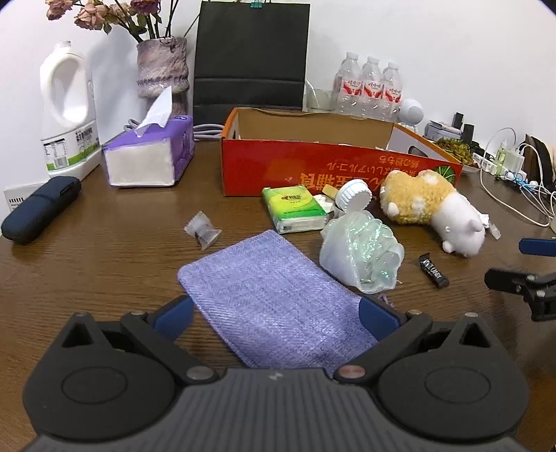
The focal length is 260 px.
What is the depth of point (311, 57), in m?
0.584
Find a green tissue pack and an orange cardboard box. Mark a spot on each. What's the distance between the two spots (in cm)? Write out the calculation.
Green tissue pack: at (293, 209), depth: about 25.1 cm
Orange cardboard box: at (330, 163), depth: about 28.5 cm
Difference in the image plane: about 7.1 cm
Depth difference = 28.5 - 25.1 = 3.4 cm
Total distance = sqrt(difference in the image plane^2 + depth difference^2) = sqrt(7.1^2 + 3.4^2) = 7.9 cm
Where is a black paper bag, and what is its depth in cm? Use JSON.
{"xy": [250, 56], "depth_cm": 48.4}
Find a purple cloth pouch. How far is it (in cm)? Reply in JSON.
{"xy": [278, 303], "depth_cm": 17.4}
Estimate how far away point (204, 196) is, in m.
0.305
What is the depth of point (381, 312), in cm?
11.0
